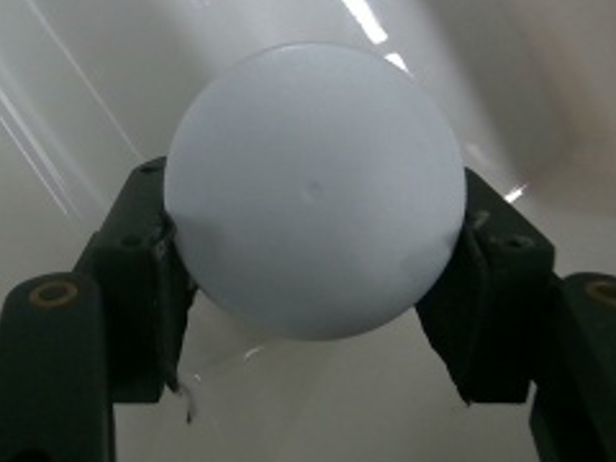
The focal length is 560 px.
camera-to-white ball at pixel column 316, row 178 distance - 81 mm
width across the white ball at pixel column 316, row 178 - 44 mm
